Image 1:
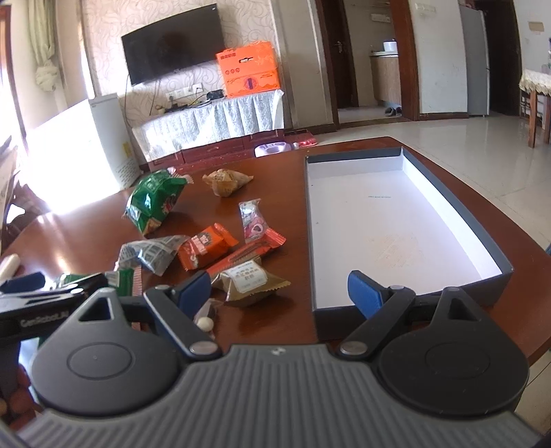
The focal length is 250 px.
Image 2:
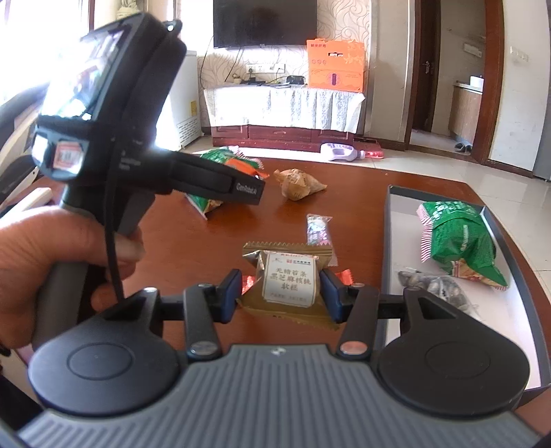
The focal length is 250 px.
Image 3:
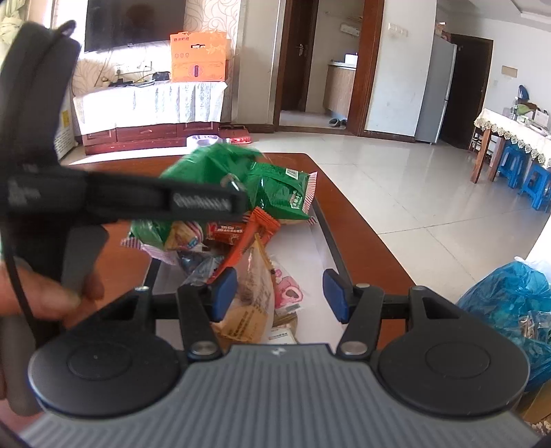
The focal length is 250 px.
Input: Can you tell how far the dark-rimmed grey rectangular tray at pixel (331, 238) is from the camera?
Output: 25.5 cm
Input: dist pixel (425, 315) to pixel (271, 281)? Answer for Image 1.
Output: 16.8 cm
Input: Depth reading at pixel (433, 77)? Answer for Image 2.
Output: 272.2 cm
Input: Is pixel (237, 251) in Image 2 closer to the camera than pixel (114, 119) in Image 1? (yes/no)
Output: Yes
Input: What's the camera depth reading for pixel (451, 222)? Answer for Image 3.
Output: 130.0 cm
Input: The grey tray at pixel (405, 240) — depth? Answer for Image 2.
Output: 30.6 cm
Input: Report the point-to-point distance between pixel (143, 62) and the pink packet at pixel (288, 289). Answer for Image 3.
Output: 232.1 cm
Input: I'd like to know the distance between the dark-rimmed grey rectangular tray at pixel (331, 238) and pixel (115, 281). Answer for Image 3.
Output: 23.0 cm
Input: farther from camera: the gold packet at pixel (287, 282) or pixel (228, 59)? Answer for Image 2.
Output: Pixel (228, 59)
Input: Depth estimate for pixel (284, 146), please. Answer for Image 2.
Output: 198.2 cm
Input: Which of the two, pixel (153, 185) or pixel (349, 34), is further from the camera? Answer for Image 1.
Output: Pixel (349, 34)
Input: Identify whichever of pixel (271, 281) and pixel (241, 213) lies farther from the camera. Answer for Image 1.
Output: Pixel (241, 213)
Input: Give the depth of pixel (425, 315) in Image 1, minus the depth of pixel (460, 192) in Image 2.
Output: -36.8 cm
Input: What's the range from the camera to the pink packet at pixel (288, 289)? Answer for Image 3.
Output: 21.5 cm
